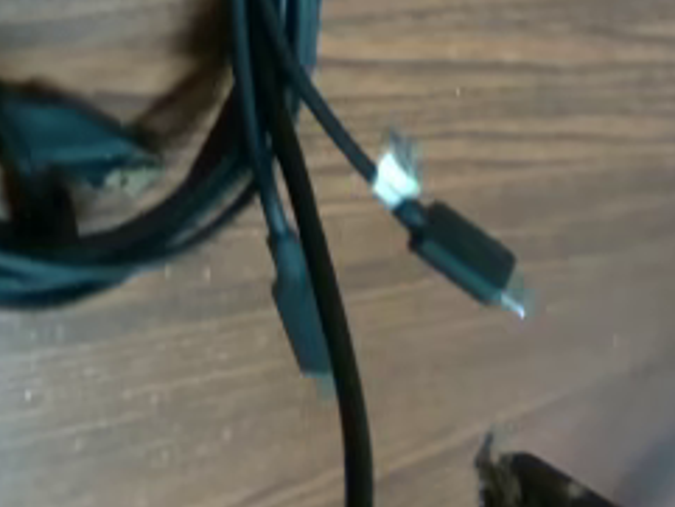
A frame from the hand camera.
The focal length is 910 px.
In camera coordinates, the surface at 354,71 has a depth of 23.5 cm.
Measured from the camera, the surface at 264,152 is 19.1 cm away.
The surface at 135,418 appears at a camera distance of 25.9 cm.
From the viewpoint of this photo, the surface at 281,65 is 18.5 cm away.
